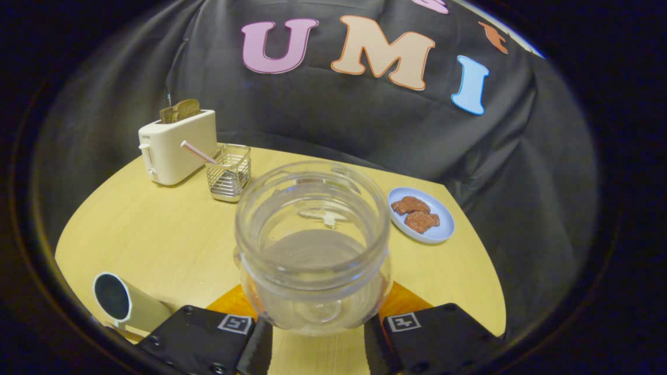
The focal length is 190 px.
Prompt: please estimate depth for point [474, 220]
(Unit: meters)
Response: 0.745

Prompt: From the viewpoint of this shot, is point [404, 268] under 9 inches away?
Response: no

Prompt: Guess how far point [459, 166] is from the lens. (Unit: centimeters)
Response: 66.2

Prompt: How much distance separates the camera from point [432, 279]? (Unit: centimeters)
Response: 29.4

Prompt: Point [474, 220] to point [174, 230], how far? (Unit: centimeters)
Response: 110.7

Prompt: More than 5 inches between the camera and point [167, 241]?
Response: yes

